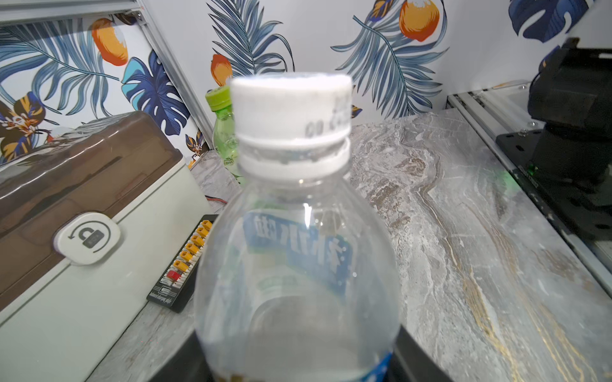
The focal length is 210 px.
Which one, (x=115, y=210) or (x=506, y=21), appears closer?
(x=115, y=210)

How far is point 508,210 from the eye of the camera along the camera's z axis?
0.919ft

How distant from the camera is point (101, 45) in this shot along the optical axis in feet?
1.627

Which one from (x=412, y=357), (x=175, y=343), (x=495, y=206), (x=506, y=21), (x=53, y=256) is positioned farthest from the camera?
(x=506, y=21)

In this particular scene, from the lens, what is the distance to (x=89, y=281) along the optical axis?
254mm

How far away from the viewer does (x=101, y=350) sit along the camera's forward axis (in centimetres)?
27.2

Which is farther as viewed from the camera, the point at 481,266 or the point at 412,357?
the point at 481,266

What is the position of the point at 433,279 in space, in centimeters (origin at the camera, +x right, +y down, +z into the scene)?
(15.0, 10.6, 24.4)

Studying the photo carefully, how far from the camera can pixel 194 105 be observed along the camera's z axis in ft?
2.316

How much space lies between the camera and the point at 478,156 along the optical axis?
1.201ft

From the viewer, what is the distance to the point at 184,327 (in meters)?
0.277

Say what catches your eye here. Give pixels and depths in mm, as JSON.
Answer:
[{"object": "box latch", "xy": [88, 238], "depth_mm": 244}]

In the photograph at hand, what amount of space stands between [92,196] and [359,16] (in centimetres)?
57.8

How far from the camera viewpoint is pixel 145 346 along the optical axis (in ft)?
0.891

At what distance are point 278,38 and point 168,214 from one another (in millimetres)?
468

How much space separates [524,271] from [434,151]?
23.3cm

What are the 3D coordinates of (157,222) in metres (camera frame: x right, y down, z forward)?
(-0.218, 0.060, 0.324)
